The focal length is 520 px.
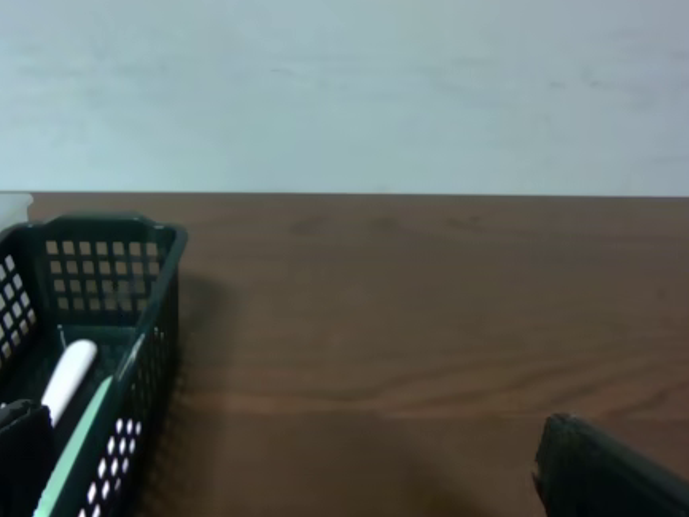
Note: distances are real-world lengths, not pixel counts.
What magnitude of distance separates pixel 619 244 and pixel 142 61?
1.696 ft

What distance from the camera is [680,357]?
15.59 inches

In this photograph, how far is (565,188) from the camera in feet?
2.076

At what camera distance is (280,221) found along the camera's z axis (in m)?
0.549

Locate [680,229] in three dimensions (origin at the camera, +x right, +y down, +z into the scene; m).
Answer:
(0.349, -0.030, 0.576)

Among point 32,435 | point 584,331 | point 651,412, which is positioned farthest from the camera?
point 584,331

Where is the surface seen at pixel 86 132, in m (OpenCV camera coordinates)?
(-0.287, -0.140, 0.548)

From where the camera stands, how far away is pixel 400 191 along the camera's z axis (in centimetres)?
61.9

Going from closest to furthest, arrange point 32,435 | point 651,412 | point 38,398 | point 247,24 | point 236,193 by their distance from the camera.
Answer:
point 32,435
point 38,398
point 651,412
point 247,24
point 236,193

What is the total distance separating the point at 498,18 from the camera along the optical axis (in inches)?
20.56

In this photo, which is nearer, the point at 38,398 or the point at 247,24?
the point at 38,398

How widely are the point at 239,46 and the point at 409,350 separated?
1.138ft

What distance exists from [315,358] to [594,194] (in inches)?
17.39

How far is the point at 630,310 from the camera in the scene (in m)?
0.443

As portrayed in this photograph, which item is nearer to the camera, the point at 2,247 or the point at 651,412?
the point at 2,247

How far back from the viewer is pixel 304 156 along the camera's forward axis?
0.584 meters

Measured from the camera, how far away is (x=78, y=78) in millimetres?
517

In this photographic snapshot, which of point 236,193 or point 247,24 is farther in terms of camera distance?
point 236,193

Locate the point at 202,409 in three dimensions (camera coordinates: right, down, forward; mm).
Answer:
(-90, 96, 321)

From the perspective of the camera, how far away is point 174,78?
525mm

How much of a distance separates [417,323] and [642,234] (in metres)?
0.303

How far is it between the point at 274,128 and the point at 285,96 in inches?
1.46

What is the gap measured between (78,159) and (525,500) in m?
0.546
